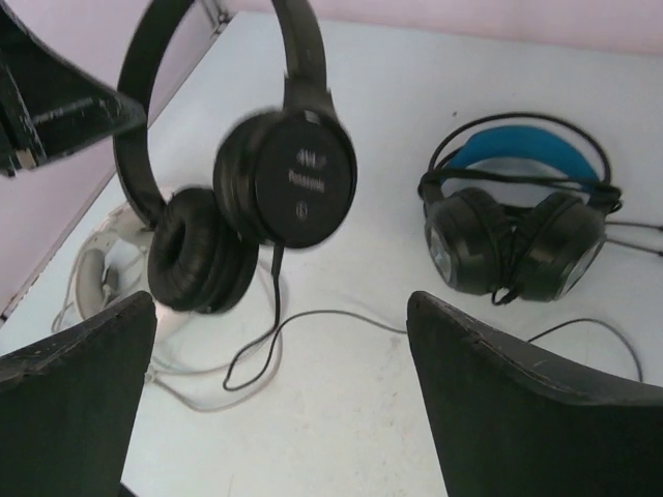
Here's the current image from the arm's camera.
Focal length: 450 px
In the picture, is moving to the headband at <163, 21> from the centre a move towards or away from the left edge?
towards
If the headband at <163, 21> is tapped gently on its right side as the camera sees it, so it shifts a bit, are the small all-black on-ear headphones at <279, 199> and the headband at <163, 21> closer together or further apart afterwards?
further apart
